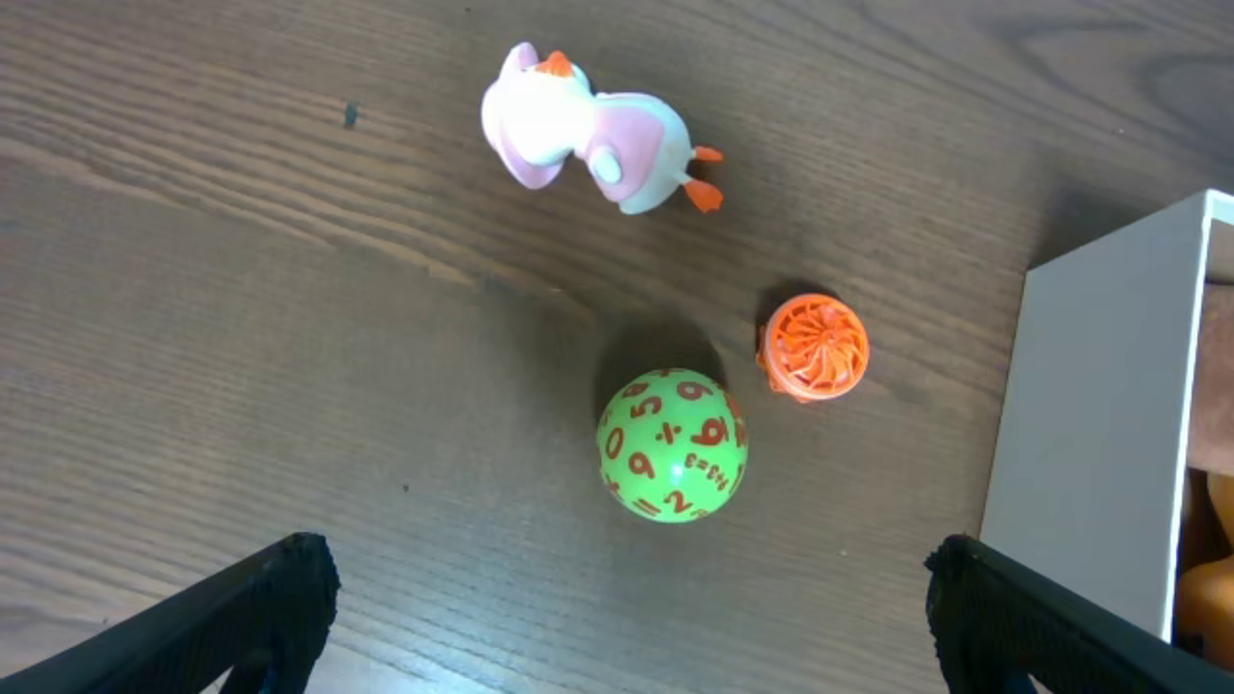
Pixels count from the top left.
Does the green numbered ball have a width larger than 3 centimeters?
Options: No | Yes
Yes
What's the camera depth reading for the green numbered ball?
Options: 24.6 centimeters | 16.3 centimeters
24.6 centimeters
